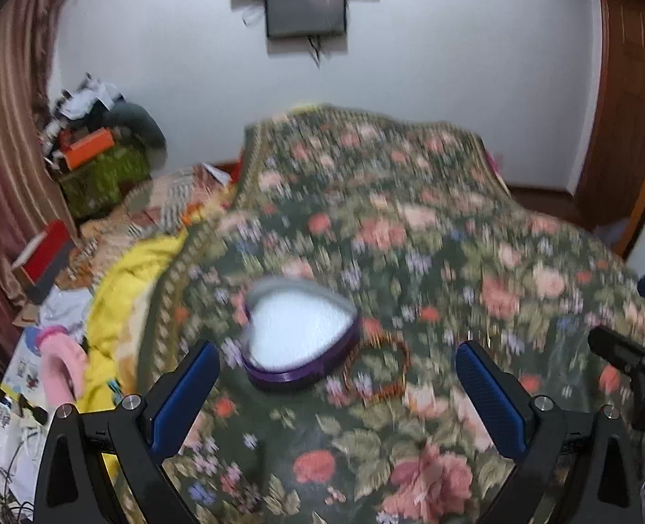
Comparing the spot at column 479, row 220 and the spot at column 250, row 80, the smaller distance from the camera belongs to the spot at column 479, row 220.
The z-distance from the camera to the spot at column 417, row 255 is 12 inches.
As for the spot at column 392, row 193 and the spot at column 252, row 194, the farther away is the spot at column 252, row 194.
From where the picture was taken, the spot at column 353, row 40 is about 44 inches away.
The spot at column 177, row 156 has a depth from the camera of 59 inches.
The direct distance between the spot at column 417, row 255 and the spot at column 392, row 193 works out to 8 inches.
